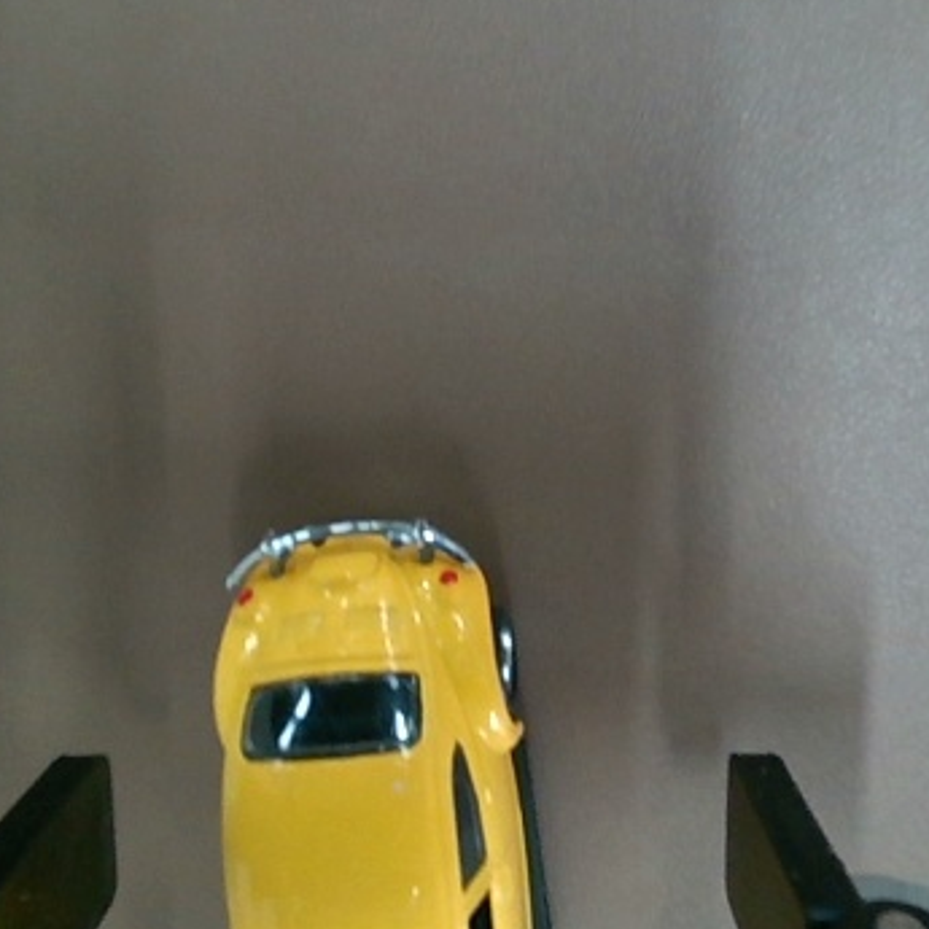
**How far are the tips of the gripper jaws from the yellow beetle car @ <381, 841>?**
Looks like 0.8 inches.

